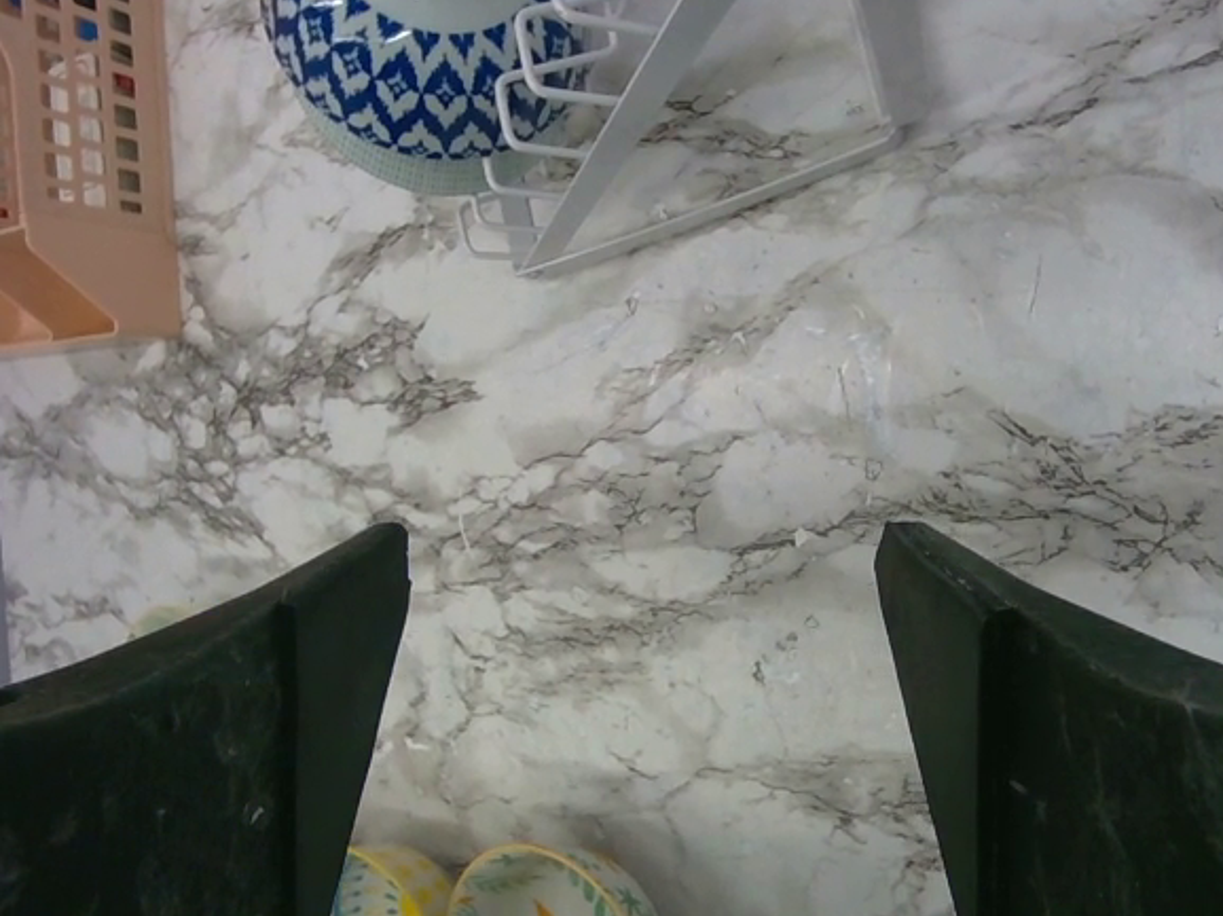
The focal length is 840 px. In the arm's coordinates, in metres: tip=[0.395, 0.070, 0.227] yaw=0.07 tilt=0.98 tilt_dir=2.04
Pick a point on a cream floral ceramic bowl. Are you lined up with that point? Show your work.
Cream floral ceramic bowl: pixel (523, 889)
Where the gripper would land if lowered vertically: (918, 472)
Error right in the picture ~ -0.210 m
Error up in the picture ~ -0.230 m
Picture right, in the arm's axes = (cos(yaw), sin(yaw)) = (cos(0.07), sin(0.07)) = (0.998, 0.070)
Picture up, in the arm's axes = (-sin(yaw), cos(yaw)) = (-0.070, 0.998)
Move = error right * picture right + error up * picture up = -0.210 * (0.998, 0.070) + (-0.230) * (-0.070, 0.998) = (-0.193, -0.244) m
New position = tip + move = (0.395, 0.070) + (-0.193, -0.244) = (0.202, -0.174) m
Distance to move = sqrt((-0.193)**2 + (-0.244)**2) = 0.311 m
Lined up (within 0.02 m)? 0.311 >= 0.02, so no
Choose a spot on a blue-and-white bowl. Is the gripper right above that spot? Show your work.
Blue-and-white bowl: pixel (388, 15)
Where the gripper would land if lowered vertically: (918, 472)
Error right in the picture ~ -0.127 m
Error up in the picture ~ 0.148 m
Picture right, in the arm's axes = (cos(yaw), sin(yaw)) = (cos(0.07), sin(0.07)) = (0.998, 0.070)
Picture up, in the arm's axes = (-sin(yaw), cos(yaw)) = (-0.070, 0.998)
Move = error right * picture right + error up * picture up = -0.127 * (0.998, 0.070) + 0.148 * (-0.070, 0.998) = (-0.137, 0.139) m
New position = tip + move = (0.395, 0.070) + (-0.137, 0.139) = (0.258, 0.209) m
Distance to move = sqrt((-0.137)**2 + 0.139**2) = 0.195 m
Lined up (within 0.02 m)? 0.195 >= 0.02, so no
